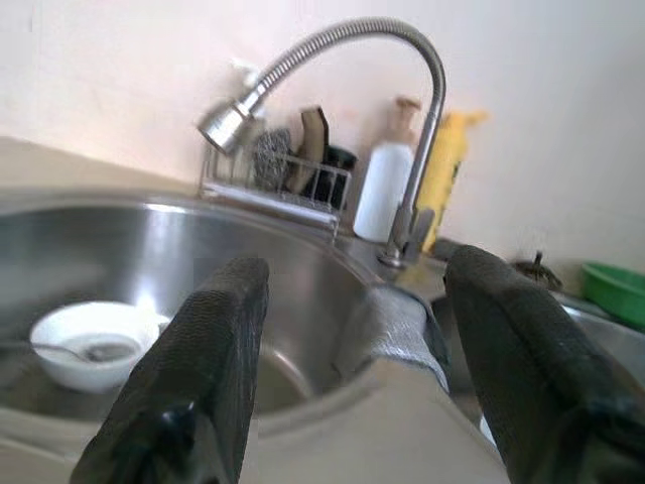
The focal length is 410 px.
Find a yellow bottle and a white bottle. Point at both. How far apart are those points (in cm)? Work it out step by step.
Yellow bottle: at (450, 145), depth: about 53.1 cm
White bottle: at (390, 161), depth: about 52.3 cm
Gap in the image plane: about 8.3 cm
Depth gap = 53.1 - 52.3 = 0.8 cm
Distance = sqrt(gap in the image plane^2 + depth gap^2) = sqrt(8.3^2 + 0.8^2) = 8.3 cm
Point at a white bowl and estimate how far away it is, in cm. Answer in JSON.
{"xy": [75, 327], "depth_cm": 43.7}
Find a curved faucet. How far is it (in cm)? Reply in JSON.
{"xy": [225, 125], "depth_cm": 34.1}
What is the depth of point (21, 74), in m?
0.607
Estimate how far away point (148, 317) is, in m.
0.493
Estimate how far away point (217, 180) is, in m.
0.556
